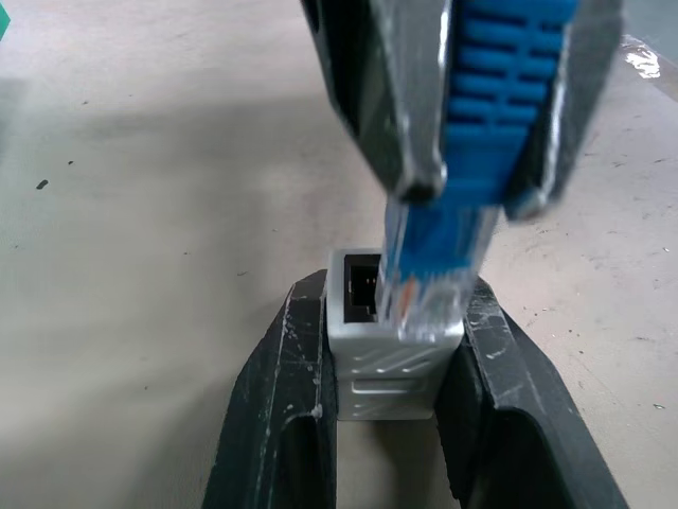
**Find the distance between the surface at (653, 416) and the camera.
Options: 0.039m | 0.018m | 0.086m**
0.086m

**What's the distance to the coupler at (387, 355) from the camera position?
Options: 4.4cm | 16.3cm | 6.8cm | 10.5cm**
6.8cm

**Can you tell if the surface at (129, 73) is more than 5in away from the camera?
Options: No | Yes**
Yes

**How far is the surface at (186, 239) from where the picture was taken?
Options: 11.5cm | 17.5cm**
11.5cm

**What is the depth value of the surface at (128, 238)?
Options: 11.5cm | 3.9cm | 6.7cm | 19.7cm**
11.5cm

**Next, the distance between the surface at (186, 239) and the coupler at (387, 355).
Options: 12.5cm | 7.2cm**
7.2cm

